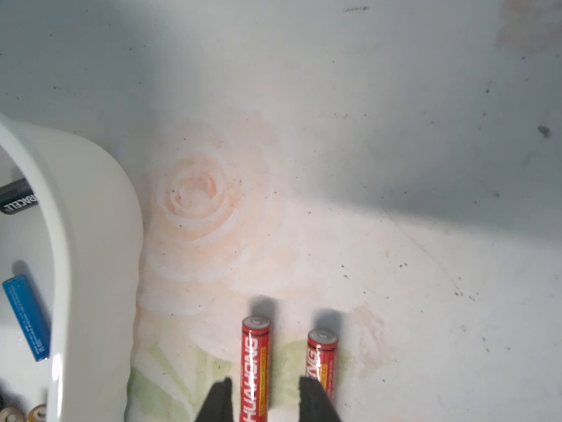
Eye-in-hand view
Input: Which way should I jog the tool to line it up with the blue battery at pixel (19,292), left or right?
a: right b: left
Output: b: left
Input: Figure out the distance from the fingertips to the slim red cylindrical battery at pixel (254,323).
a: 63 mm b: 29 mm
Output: a: 63 mm
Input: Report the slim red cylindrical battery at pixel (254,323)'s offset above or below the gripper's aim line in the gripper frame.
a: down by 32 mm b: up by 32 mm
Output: a: down by 32 mm
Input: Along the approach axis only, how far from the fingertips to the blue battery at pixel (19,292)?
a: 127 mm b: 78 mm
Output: b: 78 mm
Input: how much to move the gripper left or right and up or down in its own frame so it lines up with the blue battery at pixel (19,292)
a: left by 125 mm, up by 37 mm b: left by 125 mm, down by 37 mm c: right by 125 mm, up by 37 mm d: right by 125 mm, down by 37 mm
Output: b: left by 125 mm, down by 37 mm
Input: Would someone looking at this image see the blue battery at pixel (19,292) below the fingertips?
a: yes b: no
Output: b: no
